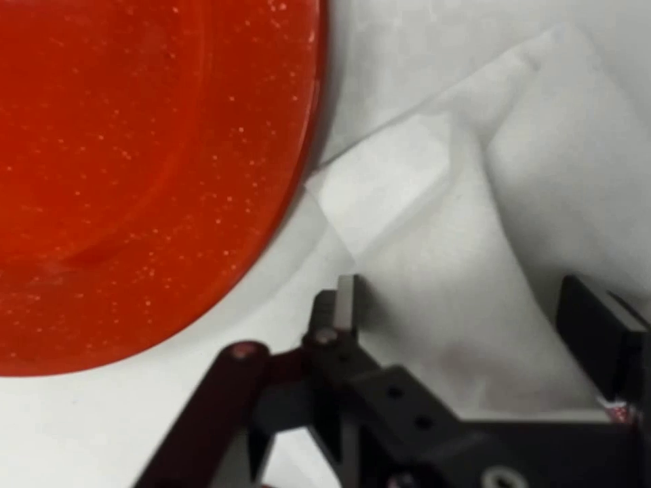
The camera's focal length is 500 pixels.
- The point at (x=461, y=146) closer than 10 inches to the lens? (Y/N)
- Y.
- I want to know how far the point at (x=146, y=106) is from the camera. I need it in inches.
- 7.0 inches.
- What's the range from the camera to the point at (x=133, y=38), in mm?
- 169 millimetres.
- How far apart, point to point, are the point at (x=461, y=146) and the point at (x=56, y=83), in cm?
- 13.9 centimetres.
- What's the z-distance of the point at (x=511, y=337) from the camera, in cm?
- 14.5 centimetres.
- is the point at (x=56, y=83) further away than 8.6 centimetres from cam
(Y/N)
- Y.
